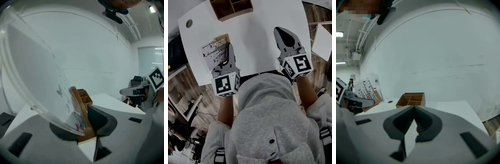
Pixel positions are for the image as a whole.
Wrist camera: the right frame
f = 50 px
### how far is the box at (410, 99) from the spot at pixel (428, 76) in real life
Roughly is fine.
As the crow flies, the spot at pixel (428, 76) to the box at (410, 99) is 37cm.

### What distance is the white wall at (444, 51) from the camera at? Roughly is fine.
The white wall at (444, 51) appears at a camera distance of 49cm.

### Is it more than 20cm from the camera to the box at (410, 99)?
Yes.

